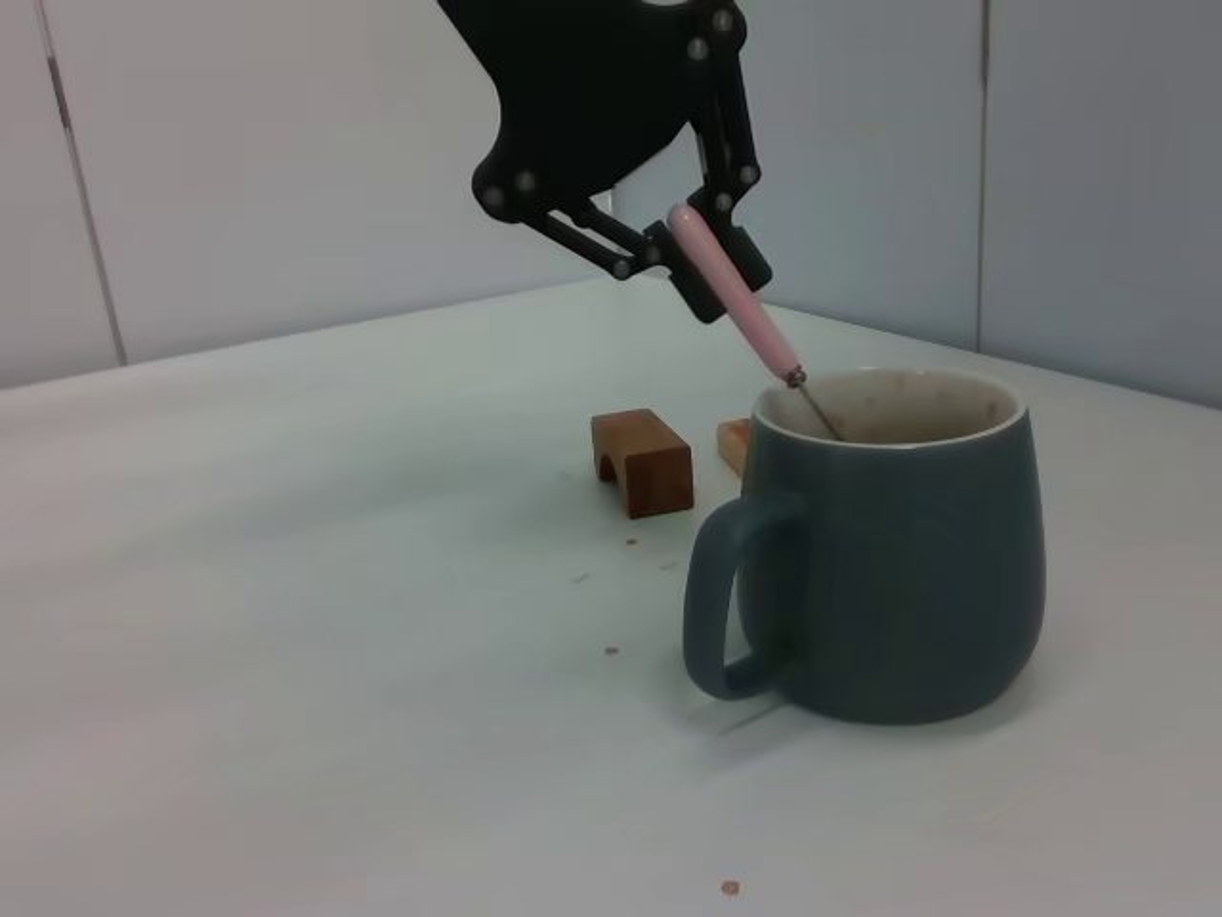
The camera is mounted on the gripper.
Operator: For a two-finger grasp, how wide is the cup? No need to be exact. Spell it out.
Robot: Ten centimetres.
